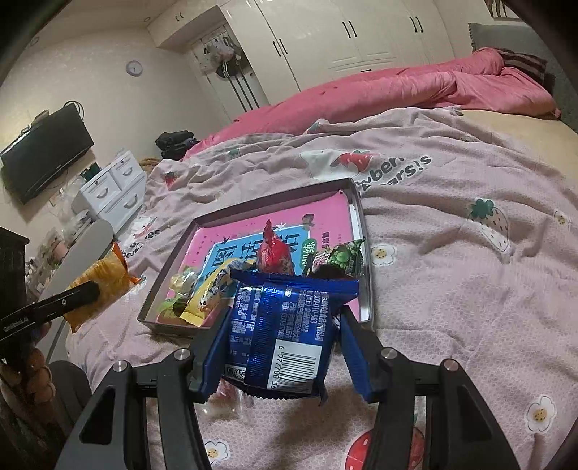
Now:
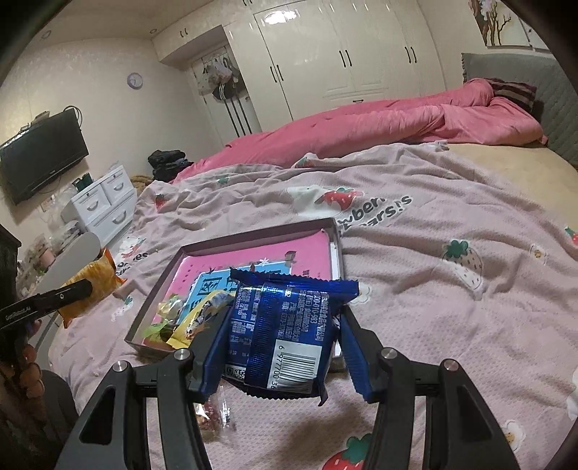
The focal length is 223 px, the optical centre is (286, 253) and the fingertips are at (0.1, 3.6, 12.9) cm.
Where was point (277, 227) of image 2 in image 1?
[293, 191]
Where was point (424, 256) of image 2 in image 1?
[449, 215]
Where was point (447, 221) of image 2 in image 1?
[470, 181]
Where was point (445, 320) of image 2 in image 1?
[476, 282]
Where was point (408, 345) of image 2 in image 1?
[440, 308]
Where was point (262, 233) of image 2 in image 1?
[277, 197]
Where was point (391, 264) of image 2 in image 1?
[416, 223]
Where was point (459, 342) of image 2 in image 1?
[491, 306]
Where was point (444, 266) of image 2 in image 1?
[470, 226]
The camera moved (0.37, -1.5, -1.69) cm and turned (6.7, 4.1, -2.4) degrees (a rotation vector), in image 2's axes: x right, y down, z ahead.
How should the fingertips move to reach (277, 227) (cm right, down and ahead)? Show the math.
In image 1: (293, 191)
Lens distortion: small
Corrected for the turn = (293, 191) rotated by (-6.7, -4.1, 2.4) degrees = (279, 218)
Shift in y = 218 − 227 = -9 px, too small to triangulate
Depth ≈ 36.2 cm
Right of the camera = (x − centre x) × depth / focal length = (277 − 286) × 36.2 / 223 = -1.5 cm
Down from the camera = (y − centre y) × depth / focal length = (227 − 253) × 36.2 / 223 = -4.2 cm
From the fingertips = (right, down, depth) − fingertips = (-1.5, -4.2, 36.2) − (0.1, 3.6, 12.9) = (-1.6, -7.8, 23.3) cm
If I closed now, would that point be between the fingertips? no
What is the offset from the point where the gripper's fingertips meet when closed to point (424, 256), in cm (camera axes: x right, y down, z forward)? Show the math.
In image 1: (449, 215)
Lens distortion: too large to triangulate
Depth ≈ 24.1 cm
Right of the camera ≈ 17.4 cm
Down from the camera ≈ 0.4 cm
From the fingertips = (right, down, depth) − fingertips = (17.4, 0.4, 24.1) − (0.1, 3.6, 12.9) = (17.3, -3.2, 11.2) cm
If I closed now, would that point be between the fingertips? no
